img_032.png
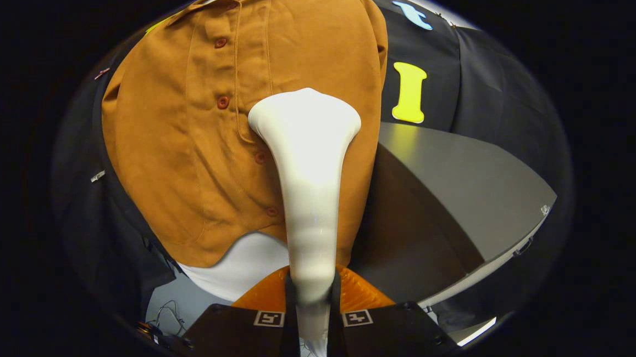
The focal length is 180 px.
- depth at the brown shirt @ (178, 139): 15.9 centimetres
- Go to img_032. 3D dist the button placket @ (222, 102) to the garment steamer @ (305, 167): 12.5 centimetres
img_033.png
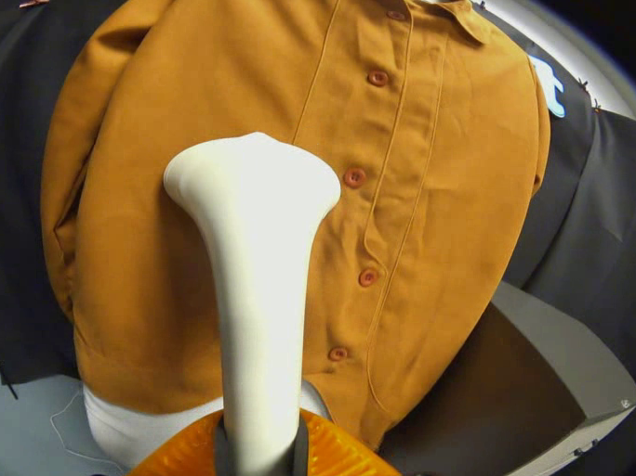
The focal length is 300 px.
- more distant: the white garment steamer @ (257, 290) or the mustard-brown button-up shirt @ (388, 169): the mustard-brown button-up shirt
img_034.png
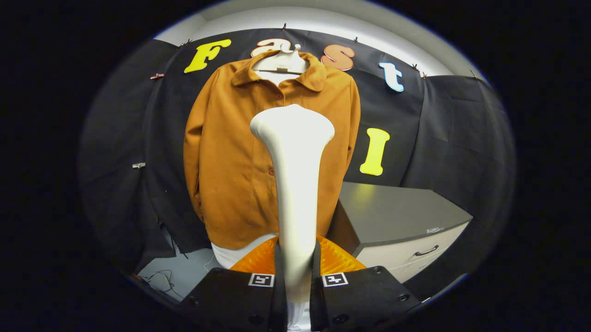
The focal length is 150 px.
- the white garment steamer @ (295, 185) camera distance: 11.0 centimetres
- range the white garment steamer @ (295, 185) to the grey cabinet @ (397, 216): 27.0 centimetres
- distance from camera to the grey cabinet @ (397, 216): 25.5 centimetres
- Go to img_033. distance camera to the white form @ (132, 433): 20.3 centimetres
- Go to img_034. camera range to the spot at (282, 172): 11.2 centimetres
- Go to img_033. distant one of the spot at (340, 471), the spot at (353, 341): the spot at (353, 341)
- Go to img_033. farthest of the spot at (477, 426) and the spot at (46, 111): the spot at (46, 111)
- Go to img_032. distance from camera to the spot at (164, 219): 17.9 centimetres
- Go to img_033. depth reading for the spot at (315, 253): 20.8 centimetres
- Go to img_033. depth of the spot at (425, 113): 19.9 centimetres
